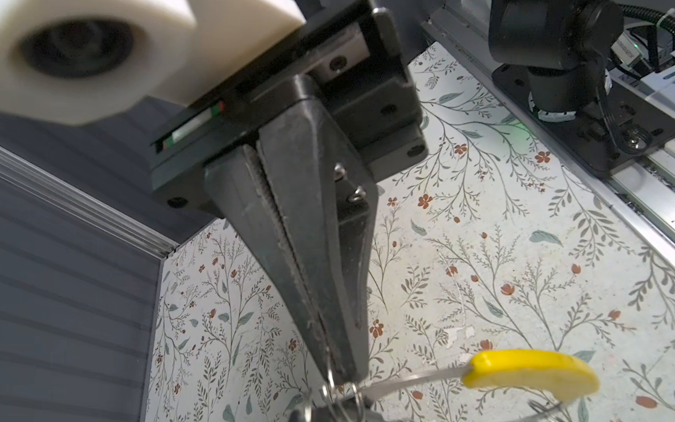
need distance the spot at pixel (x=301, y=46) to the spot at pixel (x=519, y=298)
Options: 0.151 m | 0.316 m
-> 0.316 m
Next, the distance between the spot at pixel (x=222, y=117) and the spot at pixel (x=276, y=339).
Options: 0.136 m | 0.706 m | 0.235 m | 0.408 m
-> 0.408 m
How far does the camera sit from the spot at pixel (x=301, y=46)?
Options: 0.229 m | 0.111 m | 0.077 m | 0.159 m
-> 0.111 m
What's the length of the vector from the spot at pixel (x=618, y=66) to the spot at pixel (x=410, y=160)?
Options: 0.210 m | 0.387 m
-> 0.387 m
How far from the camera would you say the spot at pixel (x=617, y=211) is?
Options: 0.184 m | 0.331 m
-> 0.331 m
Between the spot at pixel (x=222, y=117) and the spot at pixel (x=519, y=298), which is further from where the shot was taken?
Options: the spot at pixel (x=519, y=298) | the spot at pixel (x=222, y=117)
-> the spot at pixel (x=519, y=298)
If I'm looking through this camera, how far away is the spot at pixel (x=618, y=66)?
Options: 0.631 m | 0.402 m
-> 0.402 m
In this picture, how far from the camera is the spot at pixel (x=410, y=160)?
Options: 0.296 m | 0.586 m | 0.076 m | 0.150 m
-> 0.150 m
